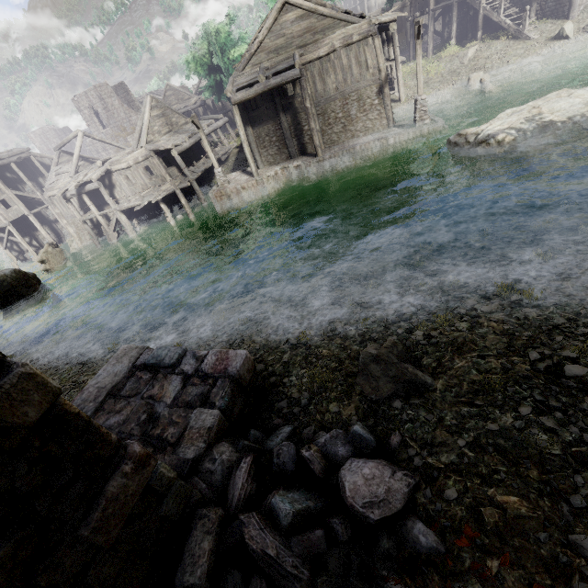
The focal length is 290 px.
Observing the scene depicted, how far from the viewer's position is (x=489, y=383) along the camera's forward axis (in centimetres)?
459

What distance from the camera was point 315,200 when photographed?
687 inches

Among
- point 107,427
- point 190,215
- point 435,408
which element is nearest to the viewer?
point 435,408

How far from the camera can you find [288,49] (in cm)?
1842

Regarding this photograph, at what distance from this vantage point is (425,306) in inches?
274

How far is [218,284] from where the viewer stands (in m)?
13.1

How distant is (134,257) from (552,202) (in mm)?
23256

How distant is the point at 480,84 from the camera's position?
2022 centimetres

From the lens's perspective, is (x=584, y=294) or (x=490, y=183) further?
(x=490, y=183)

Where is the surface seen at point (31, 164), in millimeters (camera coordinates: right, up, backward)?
(-30474, 14997, -34156)

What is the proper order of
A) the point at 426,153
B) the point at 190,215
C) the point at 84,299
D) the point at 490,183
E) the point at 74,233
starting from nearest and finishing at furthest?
the point at 490,183, the point at 426,153, the point at 84,299, the point at 190,215, the point at 74,233

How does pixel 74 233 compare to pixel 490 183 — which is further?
pixel 74 233

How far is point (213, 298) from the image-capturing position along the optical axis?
38.9ft

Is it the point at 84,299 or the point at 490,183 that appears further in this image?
the point at 84,299

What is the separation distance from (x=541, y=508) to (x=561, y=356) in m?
2.58

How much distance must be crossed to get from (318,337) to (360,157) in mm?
16027

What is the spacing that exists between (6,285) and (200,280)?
606 inches

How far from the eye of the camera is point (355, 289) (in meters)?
8.82

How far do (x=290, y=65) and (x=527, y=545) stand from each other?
23463mm

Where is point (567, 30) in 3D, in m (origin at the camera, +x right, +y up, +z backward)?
(18.43, 17.75, -19.83)

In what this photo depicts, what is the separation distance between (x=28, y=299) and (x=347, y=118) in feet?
84.5

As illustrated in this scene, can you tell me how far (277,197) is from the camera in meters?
20.3

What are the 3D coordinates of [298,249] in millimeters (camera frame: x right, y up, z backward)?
(183, 1977, -13047)
